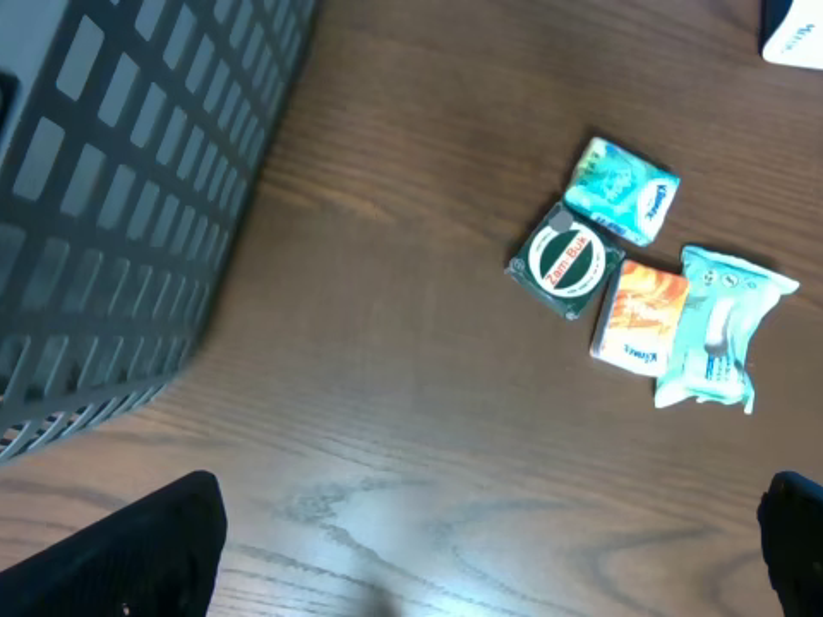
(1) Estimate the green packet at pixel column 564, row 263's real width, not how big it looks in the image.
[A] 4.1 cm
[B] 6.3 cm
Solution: B
